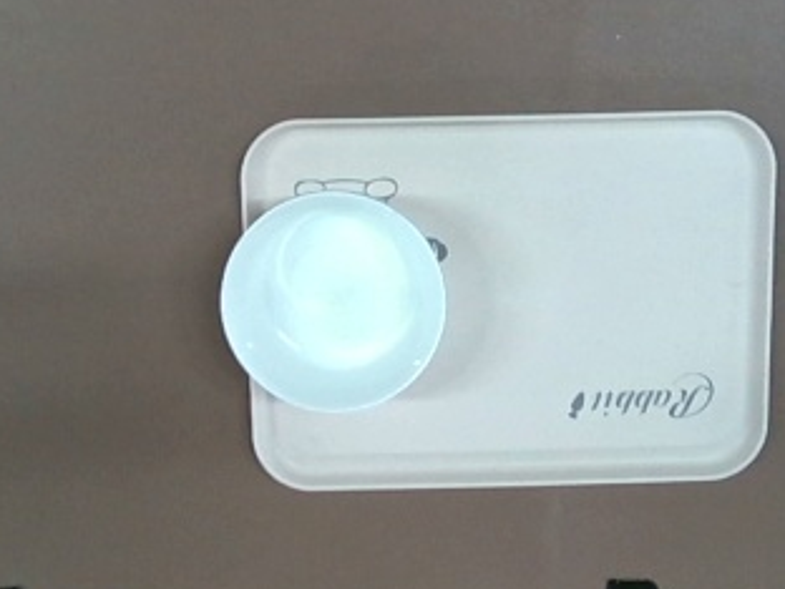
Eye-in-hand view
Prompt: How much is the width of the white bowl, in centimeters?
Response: 11.9 centimetres

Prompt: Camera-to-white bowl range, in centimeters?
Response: 55.6 centimetres

